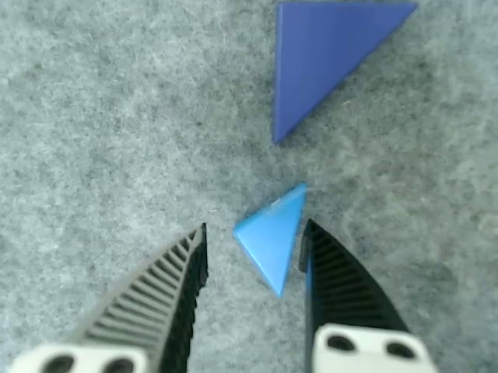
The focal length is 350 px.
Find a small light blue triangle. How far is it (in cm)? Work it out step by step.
Location: (272, 232)
Edges: (236, 226), (293, 240)
Apparent span = √((293 - 236)² + (240 - 226)²) = 59 px
Actual span ≈ 2.4 cm
Depth = focal length · actual span / apparent span = 350 · 2.4 / 59 = 14.2 cm
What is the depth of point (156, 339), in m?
0.075
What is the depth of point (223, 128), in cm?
13.9
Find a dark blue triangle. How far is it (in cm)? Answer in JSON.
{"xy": [322, 54], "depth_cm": 12.4}
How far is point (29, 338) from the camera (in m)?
0.158
